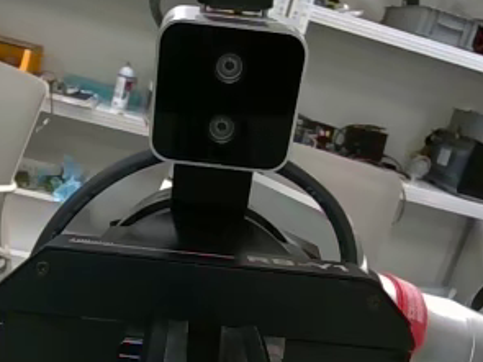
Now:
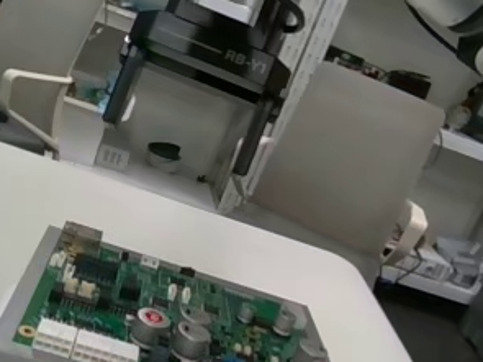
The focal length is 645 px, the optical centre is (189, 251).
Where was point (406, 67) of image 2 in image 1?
[362, 122]
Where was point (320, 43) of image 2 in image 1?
hidden
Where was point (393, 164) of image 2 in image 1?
[357, 237]
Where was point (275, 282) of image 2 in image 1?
out of view
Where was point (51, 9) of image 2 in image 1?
out of view
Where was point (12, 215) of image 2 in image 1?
out of view
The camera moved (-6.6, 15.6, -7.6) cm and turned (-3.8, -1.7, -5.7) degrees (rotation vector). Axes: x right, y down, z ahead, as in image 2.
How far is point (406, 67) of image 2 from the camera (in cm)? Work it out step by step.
Same point in image 1: (362, 122)
Lens distortion: small
Corrected for the turn = (362, 122) rotated by (3.8, 1.7, 5.7) degrees = (400, 95)
Disparity in y = 95 - 67 = 28 px
Pixels from centre = 95 - 251 = -156 px
Depth = (focal length * move down - pixels from centre * move ahead) / disparity = (645 * 15.6 - (-156) * (-7.6)) / 28 = (10062 - 1185.6) / 28 = 8876.4 / 28 = 317.0 cm
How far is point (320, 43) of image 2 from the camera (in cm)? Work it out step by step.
Same point in image 1: hidden, so can't triangulate
Depth ~ 267.6 cm
